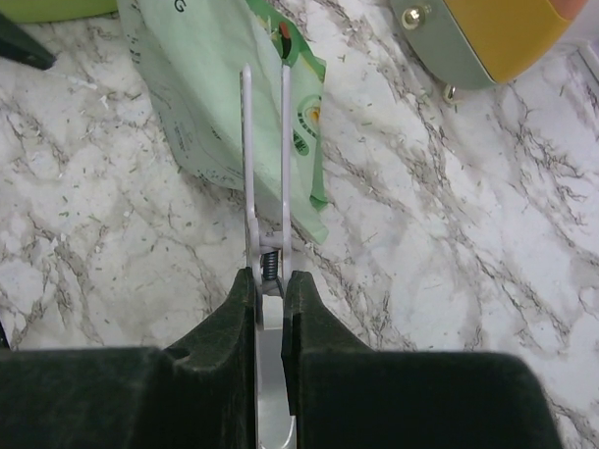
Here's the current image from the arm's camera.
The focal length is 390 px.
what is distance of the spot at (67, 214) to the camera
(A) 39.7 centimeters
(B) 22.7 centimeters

(A) 39.7 centimeters

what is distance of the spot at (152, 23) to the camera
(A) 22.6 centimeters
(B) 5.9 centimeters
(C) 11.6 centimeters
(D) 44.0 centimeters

(A) 22.6 centimeters

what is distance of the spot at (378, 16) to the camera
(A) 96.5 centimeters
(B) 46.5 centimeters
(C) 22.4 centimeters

(B) 46.5 centimeters

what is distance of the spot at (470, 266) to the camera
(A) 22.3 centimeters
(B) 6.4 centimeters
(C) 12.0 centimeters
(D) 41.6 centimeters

(D) 41.6 centimeters

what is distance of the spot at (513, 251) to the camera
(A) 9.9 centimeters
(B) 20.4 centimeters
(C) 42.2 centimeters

(C) 42.2 centimeters

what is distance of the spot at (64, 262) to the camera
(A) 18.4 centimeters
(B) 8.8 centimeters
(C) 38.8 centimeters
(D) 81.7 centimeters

(C) 38.8 centimeters

